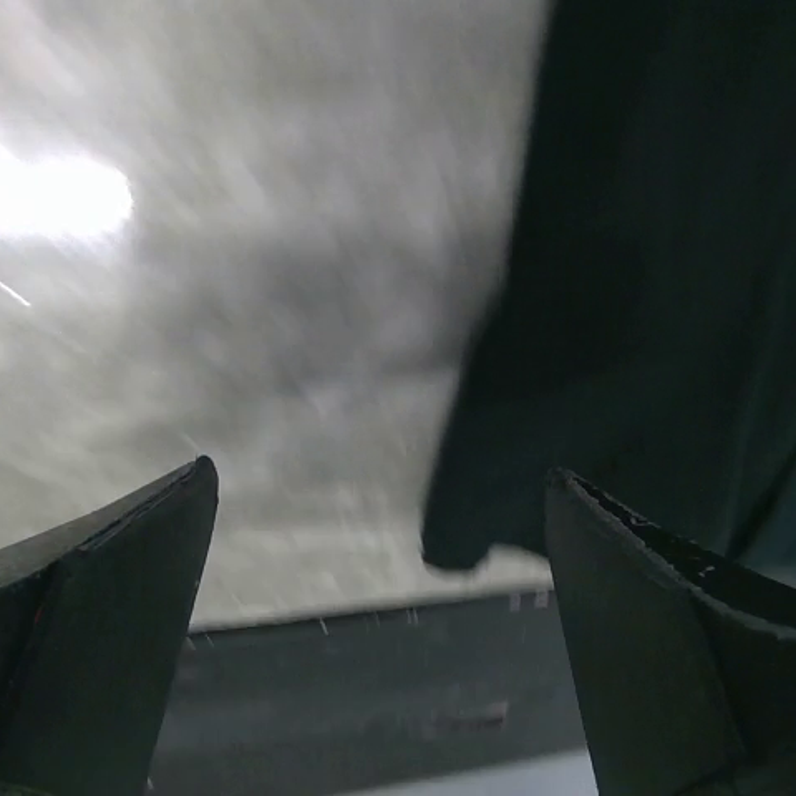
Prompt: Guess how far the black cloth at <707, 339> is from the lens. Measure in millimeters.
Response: 199mm

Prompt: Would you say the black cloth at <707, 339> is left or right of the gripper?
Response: right

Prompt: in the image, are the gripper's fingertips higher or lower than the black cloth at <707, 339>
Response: lower

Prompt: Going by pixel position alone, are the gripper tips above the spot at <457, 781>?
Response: yes

